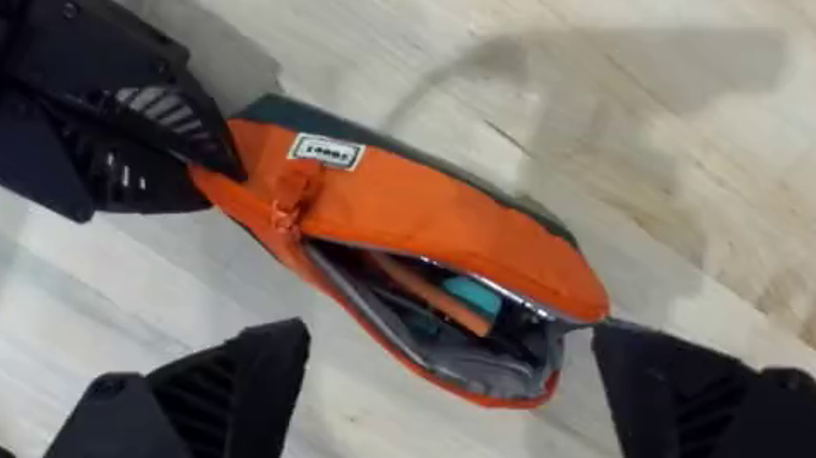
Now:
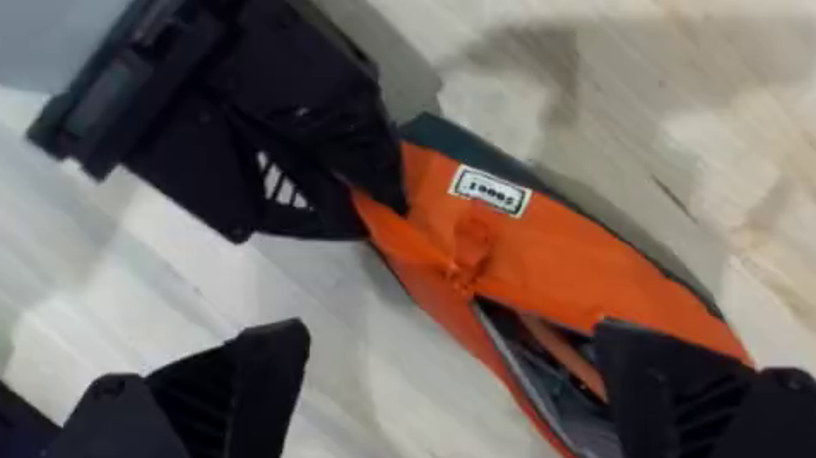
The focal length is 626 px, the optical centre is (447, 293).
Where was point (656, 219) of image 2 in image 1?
[495, 158]
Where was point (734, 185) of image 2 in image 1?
[557, 115]
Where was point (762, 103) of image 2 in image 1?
[564, 37]
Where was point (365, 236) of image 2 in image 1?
[209, 206]
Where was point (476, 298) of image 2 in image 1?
[306, 238]
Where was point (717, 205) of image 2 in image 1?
[547, 137]
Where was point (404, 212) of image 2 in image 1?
[243, 180]
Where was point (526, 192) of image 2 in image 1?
[359, 147]
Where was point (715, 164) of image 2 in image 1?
[537, 99]
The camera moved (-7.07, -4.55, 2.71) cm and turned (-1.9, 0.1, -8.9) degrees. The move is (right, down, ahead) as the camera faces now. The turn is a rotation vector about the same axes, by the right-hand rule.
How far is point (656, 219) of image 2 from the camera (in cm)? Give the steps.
Match in image 1: (495, 158)
Lens distortion: small
Corrected for the turn = (495, 158) rotated by (1.9, -0.1, 8.9) degrees = (516, 145)
Disparity in x = 516 − 656 = -140 px
Pixels from centre = 516 − 447 = 69 px
Depth = (focal length × move right − pixels from centre × move ahead) / disparity = (626 × (-7.07) − 69 × 2.71) / (-140) = (-4425.82 − 186.99) / (-140) = -4612.81 / (-140) = 32.9 cm
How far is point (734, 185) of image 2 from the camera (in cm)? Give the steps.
Match in image 1: (557, 115)
Lens distortion: small
Corrected for the turn = (557, 115) rotated by (1.9, -0.1, 8.9) degrees = (585, 112)
Disparity in x = 585 − 734 = -149 px
Pixels from centre = 585 − 447 = 138 px
Depth = (focal length × move right − pixels from centre × move ahead) / disparity = (626 × (-7.07) − 138 × 2.71) / (-149) = (-4425.82 − 373.98) / (-149) = -4799.8 / (-149) = 32.2 cm
